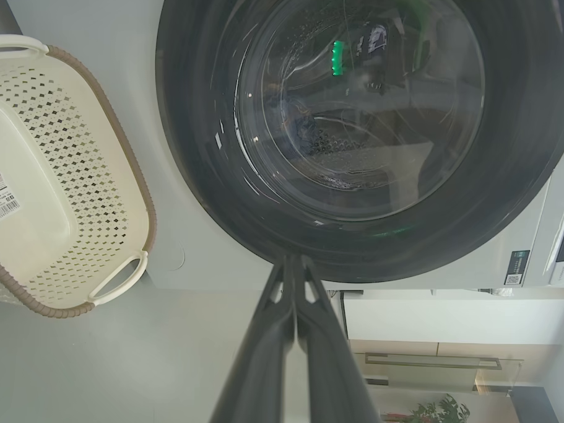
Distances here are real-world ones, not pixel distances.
Quick check: how far is point (116, 389) from point (156, 45)? No need to be exact.
Answer:
60 cm or so.
What's the as-the-crow-flies distance from point (170, 233) to point (485, 50)? No need to be exact.
Answer:
The distance is about 49 cm.
am i right that point (156, 45) is further from camera than point (225, 115)
Answer yes or no.
Answer:
no
What's the range from the camera to point (435, 34)? No need to be exact.
Answer:
34 cm or so.
